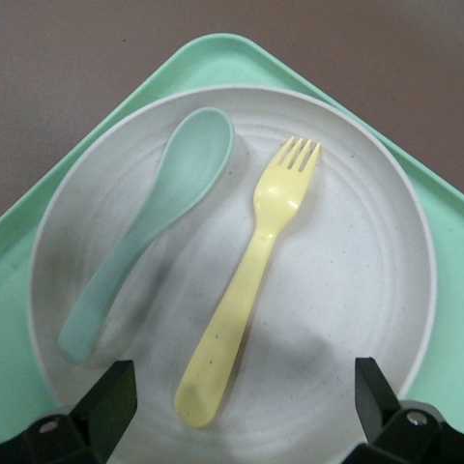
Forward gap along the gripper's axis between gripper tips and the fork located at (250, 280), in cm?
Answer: around 3.1 cm
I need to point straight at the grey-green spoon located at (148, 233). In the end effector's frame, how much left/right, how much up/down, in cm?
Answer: 5.0 cm left, then 5.7 cm up
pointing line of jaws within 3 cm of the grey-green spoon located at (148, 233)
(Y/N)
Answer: N
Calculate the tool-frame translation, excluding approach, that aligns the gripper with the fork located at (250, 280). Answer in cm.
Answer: 0.1 cm right, then 3.2 cm up
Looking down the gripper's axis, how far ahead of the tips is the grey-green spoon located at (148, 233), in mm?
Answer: around 30 mm
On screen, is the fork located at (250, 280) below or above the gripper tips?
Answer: above
